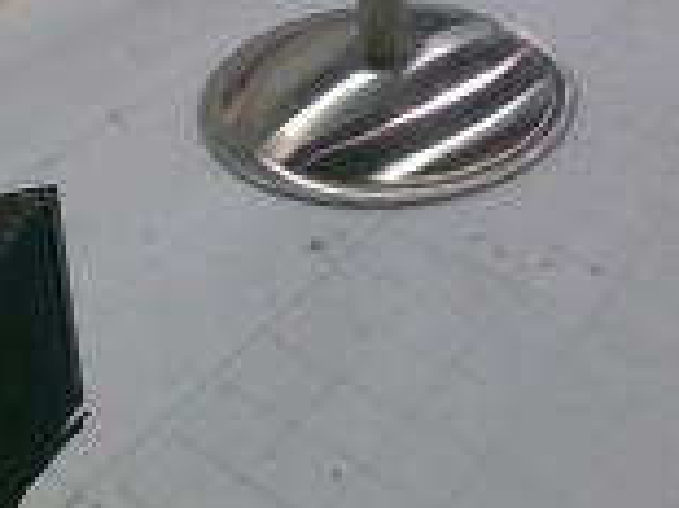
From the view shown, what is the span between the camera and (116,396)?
266 millimetres

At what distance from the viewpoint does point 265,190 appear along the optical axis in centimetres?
33.2

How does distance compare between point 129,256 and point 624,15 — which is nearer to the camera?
point 129,256

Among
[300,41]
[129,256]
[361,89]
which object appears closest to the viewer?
[129,256]

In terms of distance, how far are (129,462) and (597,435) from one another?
0.119m

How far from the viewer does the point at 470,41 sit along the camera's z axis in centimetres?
38.4

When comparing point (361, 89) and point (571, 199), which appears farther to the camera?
point (361, 89)

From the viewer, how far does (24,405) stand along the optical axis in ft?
0.250

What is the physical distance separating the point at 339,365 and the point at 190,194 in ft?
0.324

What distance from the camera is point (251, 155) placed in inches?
13.41

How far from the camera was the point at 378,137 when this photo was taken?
33.8 centimetres

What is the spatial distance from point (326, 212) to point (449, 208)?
0.135 feet

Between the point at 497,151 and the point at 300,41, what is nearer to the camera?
the point at 497,151

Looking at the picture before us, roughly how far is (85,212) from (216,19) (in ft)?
0.473

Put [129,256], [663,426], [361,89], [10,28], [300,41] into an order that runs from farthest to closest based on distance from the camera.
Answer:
[10,28]
[300,41]
[361,89]
[129,256]
[663,426]

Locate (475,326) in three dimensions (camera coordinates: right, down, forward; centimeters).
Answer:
(4.0, 2.1, 27.4)

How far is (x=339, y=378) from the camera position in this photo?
26.5 cm

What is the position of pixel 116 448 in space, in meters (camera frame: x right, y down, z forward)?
(-0.056, 0.049, 0.253)

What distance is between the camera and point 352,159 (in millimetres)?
331

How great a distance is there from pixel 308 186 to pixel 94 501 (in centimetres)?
12.8

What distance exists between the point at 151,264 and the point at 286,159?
0.201 feet

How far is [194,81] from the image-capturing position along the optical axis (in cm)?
39.5

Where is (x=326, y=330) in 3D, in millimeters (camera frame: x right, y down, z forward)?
(-3, 22, 279)
